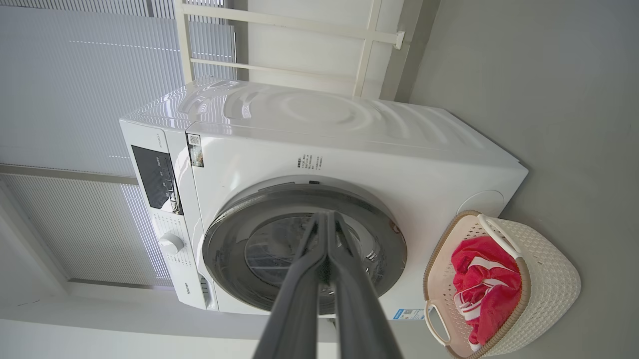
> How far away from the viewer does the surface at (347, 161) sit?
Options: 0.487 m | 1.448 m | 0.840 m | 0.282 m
0.487 m
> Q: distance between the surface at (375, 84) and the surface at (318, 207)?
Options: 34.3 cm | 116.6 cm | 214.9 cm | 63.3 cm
116.6 cm
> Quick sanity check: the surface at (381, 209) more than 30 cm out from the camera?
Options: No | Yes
Yes
